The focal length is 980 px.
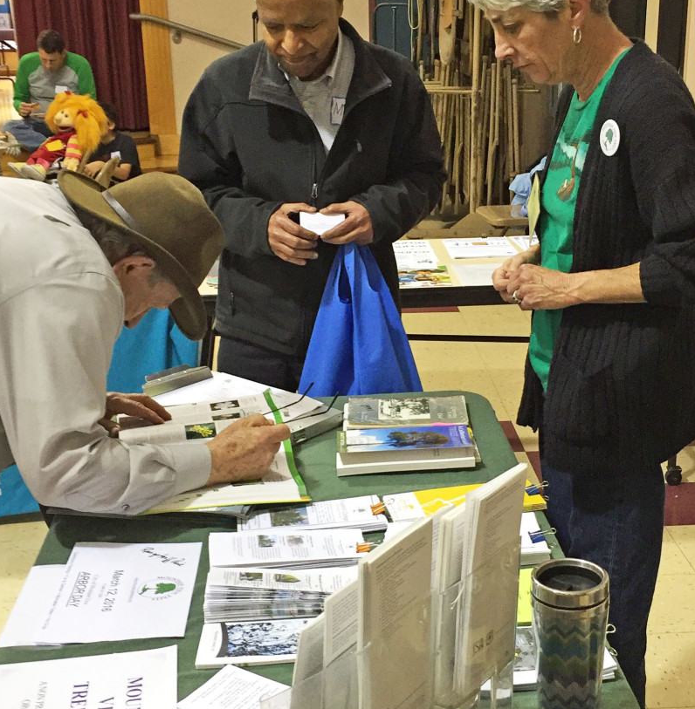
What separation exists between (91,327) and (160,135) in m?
7.66

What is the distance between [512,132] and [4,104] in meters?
7.36

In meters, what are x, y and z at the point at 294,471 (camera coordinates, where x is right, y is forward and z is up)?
(-0.10, 1.79, -0.21)

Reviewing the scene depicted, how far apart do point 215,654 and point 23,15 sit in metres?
8.43

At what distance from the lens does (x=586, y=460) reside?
5.76ft

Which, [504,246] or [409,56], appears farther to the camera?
[409,56]

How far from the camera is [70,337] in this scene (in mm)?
1369

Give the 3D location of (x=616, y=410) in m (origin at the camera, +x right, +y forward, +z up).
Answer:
(0.47, 1.70, -0.10)

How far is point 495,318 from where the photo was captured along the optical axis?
555 centimetres

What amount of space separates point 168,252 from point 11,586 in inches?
73.5

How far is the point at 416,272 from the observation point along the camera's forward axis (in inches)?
133

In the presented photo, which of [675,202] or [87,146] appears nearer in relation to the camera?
[675,202]

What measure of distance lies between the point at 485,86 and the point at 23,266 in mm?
6442

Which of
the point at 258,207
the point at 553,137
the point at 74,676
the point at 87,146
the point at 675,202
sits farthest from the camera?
the point at 87,146

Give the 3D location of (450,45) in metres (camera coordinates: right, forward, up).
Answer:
(0.76, 7.20, 2.30)

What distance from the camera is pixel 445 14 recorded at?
7.29m

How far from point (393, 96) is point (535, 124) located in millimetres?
5724

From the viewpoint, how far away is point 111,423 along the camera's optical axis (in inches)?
73.2

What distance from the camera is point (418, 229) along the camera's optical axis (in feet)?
24.0

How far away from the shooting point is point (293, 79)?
2.24 metres

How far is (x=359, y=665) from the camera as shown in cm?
93

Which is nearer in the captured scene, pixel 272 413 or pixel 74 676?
pixel 74 676

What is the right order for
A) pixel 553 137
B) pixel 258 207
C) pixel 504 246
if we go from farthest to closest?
pixel 504 246 > pixel 258 207 > pixel 553 137
